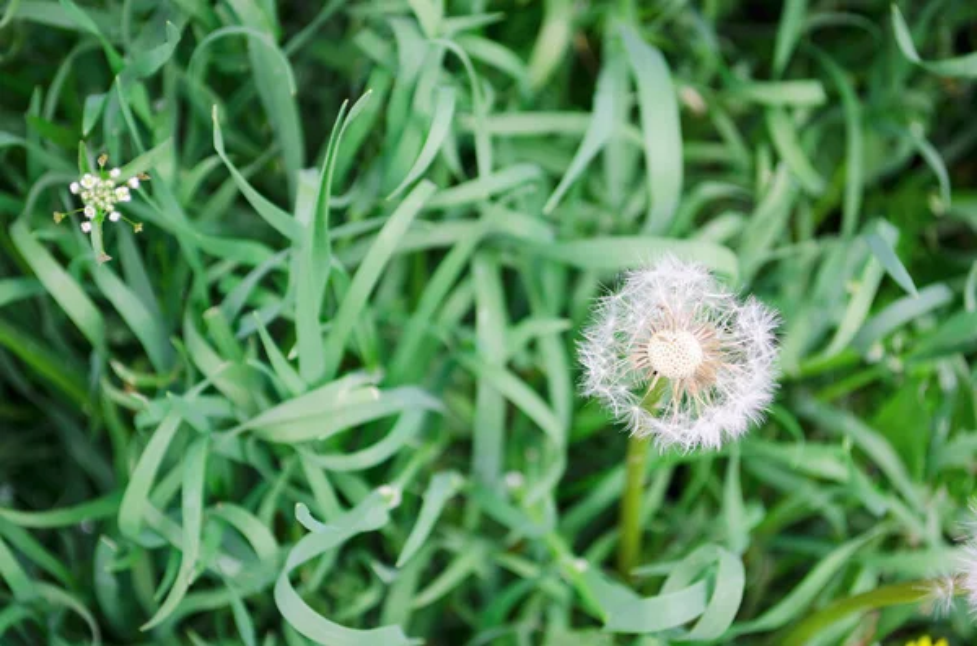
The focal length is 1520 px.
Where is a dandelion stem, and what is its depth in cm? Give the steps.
Location: (634, 493)
Edge pixels: (624, 576), (658, 379)
Size in the image = sqrt((658 - 624)**2 + (576 - 379)**2) = 200 px
Actual size ~ 5.1 cm
Depth = focal length * actual size / size in the image = 1520 * 5.1 / 200 = 38.8 cm
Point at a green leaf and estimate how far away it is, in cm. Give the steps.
Location: (657, 129)
Edge pixels: (630, 28), (666, 230)
Size in the image = sqrt((666 - 630)**2 + (230 - 28)**2) = 205 px
Actual size ~ 5.3 cm
Depth = focal length * actual size / size in the image = 1520 * 5.3 / 205 = 39.3 cm
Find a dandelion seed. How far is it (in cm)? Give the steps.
Location: (681, 357)
Edge pixels: (595, 316), (771, 397)
Size in the image = sqrt((771 - 595)**2 + (397 - 316)**2) = 194 px
Actual size ~ 4.2 cm
Depth = focal length * actual size / size in the image = 1520 * 4.2 / 194 = 32.9 cm
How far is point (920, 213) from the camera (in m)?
0.459
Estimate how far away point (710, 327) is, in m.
0.328
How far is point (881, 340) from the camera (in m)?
0.421
